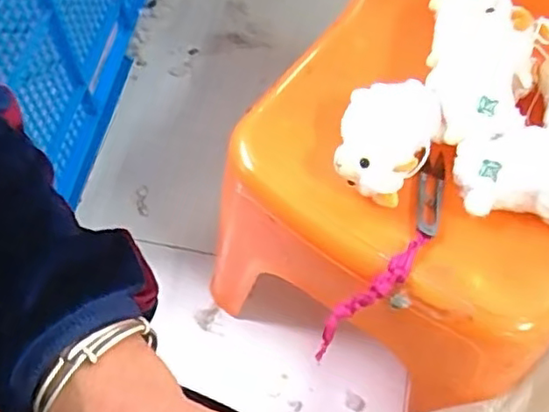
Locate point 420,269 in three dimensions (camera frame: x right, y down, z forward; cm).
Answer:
(11.7, 5.1, 50.9)

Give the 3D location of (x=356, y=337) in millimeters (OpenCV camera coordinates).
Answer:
(105, 169, 811)

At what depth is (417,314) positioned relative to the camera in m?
0.514

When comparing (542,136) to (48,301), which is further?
(542,136)

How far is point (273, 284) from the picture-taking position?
830 mm

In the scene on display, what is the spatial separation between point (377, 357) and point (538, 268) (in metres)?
0.327

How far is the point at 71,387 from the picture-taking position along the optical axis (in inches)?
10.74

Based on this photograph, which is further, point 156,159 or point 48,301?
point 156,159

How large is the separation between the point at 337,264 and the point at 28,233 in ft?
0.931

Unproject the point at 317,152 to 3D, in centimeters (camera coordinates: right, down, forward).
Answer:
(3.9, -4.8, 56.9)

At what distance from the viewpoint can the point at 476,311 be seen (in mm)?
490

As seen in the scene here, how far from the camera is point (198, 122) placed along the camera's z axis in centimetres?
97.8

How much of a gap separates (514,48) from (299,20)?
1.853 feet

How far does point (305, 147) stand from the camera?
572 millimetres

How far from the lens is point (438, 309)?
0.496 meters

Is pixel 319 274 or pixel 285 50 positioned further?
pixel 285 50

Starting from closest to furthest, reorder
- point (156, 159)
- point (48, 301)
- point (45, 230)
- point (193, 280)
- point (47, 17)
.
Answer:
point (48, 301), point (45, 230), point (47, 17), point (193, 280), point (156, 159)

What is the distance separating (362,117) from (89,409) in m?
0.350

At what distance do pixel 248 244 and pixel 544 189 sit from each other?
278 mm

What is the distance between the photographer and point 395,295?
0.513m

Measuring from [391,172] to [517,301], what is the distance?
0.141 m

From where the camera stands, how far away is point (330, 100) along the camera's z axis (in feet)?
1.968

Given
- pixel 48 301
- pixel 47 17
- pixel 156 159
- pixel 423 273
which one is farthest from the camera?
pixel 156 159
